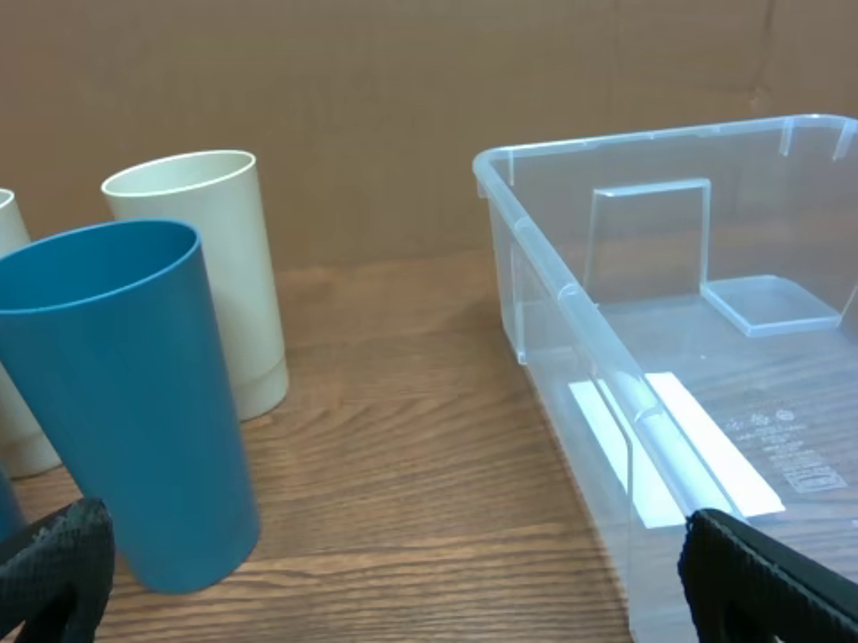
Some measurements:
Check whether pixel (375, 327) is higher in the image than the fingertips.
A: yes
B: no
A

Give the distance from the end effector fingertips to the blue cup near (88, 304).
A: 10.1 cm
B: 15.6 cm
B

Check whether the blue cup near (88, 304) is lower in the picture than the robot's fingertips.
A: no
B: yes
A

